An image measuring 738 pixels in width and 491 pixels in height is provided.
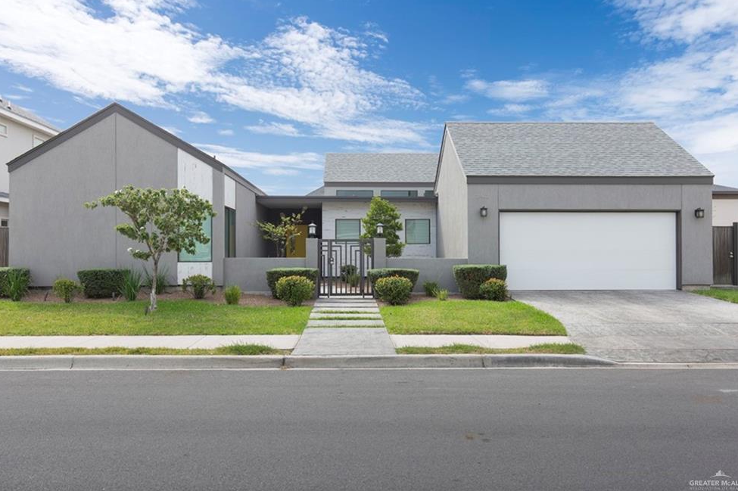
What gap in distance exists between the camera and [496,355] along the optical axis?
25.4ft

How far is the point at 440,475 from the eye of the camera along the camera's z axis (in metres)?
3.81

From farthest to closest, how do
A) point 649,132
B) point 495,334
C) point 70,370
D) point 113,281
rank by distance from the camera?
1. point 649,132
2. point 113,281
3. point 495,334
4. point 70,370

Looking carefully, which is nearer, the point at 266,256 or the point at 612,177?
the point at 612,177

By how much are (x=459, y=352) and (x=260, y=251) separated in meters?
15.1

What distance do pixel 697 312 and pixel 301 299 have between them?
1021 centimetres

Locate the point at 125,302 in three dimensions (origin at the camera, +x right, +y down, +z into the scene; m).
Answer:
(-6.67, 1.55, 12.53)

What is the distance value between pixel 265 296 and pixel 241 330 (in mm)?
4711

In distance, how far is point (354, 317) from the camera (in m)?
11.1

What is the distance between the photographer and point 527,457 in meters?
4.14

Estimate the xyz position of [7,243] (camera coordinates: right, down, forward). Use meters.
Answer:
(-12.57, -0.08, 15.91)

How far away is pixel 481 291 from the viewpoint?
13265 millimetres

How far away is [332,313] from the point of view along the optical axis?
11.6 m

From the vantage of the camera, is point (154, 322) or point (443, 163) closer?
point (154, 322)

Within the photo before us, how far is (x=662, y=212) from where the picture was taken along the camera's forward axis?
49.8 feet

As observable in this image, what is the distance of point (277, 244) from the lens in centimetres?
2136

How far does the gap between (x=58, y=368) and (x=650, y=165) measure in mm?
17487

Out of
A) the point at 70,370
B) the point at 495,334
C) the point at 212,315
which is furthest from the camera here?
the point at 212,315

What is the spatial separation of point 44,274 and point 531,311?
14.5 m

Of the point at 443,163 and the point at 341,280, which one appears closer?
the point at 341,280

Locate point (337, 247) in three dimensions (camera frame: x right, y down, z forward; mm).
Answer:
(-1096, 52, 15732)

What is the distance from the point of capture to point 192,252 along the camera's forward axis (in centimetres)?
1183

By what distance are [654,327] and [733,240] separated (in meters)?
8.46
